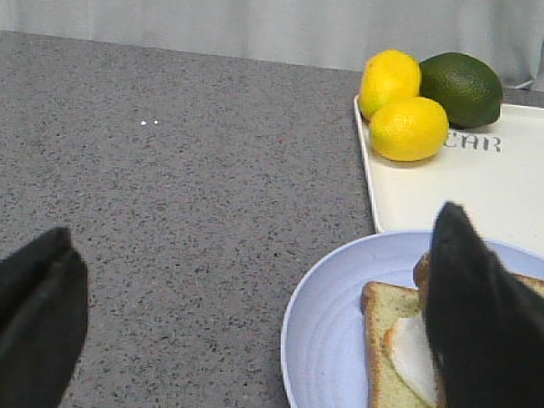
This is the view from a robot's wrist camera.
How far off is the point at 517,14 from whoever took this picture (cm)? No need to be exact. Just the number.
67

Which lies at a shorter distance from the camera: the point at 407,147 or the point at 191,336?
point at 191,336

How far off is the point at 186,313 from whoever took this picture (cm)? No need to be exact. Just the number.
38

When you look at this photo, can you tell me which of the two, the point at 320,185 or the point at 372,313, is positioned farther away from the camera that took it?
point at 320,185

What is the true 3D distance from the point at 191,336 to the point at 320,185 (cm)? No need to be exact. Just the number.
19

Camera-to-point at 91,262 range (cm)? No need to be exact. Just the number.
40

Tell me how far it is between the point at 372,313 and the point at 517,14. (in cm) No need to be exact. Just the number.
47

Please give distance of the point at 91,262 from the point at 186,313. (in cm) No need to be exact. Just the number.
8

